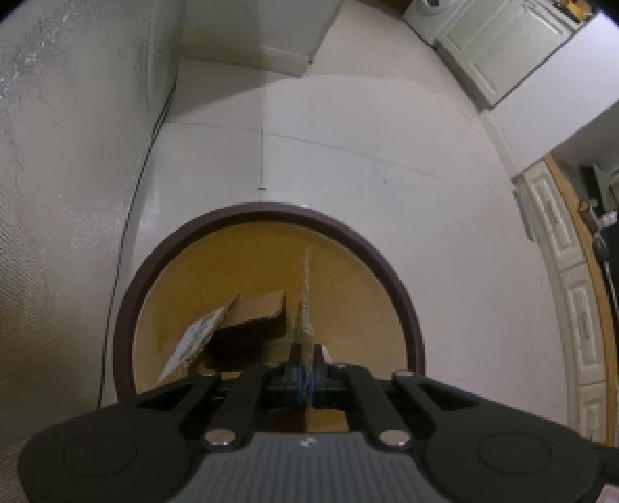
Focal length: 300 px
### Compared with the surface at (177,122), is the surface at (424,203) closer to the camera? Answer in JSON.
{"estimate": false}

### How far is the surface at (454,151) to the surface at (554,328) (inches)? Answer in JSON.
{"estimate_in": 31.8}

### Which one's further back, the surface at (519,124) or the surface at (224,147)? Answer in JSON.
{"estimate": "surface at (519,124)"}

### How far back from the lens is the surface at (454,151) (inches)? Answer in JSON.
{"estimate_in": 38.7}

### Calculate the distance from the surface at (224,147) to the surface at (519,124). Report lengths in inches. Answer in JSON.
{"estimate_in": 54.4}

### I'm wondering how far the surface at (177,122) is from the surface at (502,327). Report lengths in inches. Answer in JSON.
{"estimate_in": 39.0}

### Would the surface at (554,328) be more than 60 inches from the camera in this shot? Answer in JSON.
{"estimate": false}

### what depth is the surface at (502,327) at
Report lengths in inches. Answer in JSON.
{"estimate_in": 27.5}

